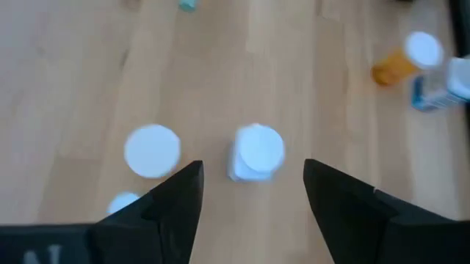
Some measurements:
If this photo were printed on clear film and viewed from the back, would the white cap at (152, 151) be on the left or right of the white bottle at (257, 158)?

Right.

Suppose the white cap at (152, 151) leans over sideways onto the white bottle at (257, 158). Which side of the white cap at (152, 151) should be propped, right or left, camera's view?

Right.

